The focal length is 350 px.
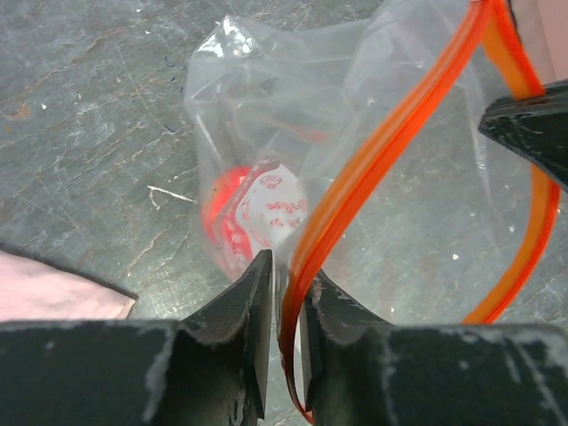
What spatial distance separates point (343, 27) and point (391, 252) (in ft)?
0.845

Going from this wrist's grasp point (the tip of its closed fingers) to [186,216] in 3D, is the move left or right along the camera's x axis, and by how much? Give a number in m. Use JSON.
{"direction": "left", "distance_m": 0.099}

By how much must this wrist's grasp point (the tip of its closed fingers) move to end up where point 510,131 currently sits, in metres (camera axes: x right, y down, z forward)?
(0.100, -0.055, 0.002)

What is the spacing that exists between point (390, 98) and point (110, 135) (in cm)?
29.5

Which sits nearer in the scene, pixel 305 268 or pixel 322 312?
pixel 322 312

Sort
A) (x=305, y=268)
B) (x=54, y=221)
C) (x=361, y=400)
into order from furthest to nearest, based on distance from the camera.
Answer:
1. (x=54, y=221)
2. (x=305, y=268)
3. (x=361, y=400)

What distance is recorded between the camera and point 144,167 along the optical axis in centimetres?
33.8

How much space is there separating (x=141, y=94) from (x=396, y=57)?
10.94 inches

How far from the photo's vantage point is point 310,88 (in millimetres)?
369

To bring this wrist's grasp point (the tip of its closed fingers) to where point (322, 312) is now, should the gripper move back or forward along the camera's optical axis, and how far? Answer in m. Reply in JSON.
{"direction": "back", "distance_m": 0.066}

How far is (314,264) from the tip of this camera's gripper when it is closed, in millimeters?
46

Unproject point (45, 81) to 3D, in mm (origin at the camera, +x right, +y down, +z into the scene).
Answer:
(-233, -125, 327)

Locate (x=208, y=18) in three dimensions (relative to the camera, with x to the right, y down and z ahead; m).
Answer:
(-0.085, -0.204, 0.360)

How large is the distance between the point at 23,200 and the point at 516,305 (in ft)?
1.761

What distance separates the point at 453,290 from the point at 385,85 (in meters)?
0.244

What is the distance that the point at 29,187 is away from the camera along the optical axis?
12.52 inches

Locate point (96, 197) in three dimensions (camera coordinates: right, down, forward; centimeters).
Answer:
(-18.4, -1.4, 32.8)

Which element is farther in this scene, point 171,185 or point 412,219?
point 412,219

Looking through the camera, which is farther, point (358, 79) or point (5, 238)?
point (358, 79)

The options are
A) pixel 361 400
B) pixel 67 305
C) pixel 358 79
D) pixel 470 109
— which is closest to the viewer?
pixel 361 400

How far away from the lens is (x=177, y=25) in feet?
1.159

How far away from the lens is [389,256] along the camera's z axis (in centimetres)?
37.9

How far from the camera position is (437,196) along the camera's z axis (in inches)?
15.58

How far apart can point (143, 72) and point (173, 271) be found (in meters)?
0.200

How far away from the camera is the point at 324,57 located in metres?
0.376

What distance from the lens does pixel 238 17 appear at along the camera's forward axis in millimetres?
366

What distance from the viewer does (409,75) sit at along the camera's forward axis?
1.272 ft
